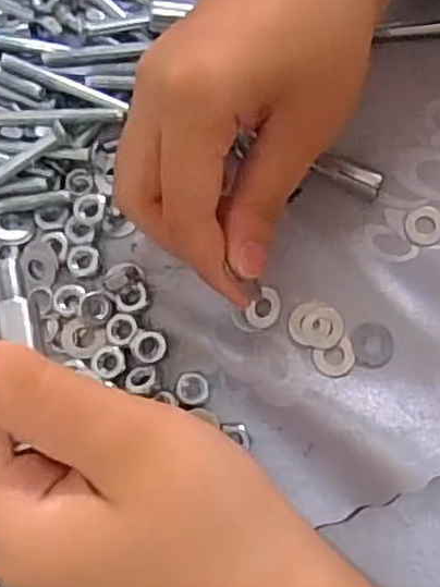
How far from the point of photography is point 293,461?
0.860 feet

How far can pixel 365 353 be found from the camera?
268mm

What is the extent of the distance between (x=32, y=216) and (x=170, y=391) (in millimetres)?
92

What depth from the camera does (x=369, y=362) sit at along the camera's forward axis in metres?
0.267

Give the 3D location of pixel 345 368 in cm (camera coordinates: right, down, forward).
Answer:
(5.1, 3.0, 26.7)

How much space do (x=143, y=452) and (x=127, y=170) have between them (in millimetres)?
98

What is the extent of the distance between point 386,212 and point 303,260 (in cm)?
4.1

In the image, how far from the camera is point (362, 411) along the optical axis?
0.851ft

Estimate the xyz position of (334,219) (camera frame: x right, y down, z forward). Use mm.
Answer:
(49, -31, 283)

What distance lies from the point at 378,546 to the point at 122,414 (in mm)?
126

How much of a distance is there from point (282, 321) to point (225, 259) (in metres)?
0.052

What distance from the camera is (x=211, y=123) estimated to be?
0.686 ft

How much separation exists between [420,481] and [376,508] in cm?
2.0

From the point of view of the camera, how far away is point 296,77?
8.35 inches

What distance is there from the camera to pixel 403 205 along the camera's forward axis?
0.279 meters

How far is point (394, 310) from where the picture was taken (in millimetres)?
271

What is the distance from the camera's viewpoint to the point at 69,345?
28.6cm

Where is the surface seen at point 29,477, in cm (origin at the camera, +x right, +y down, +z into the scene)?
(-4.7, 4.7, 18.7)
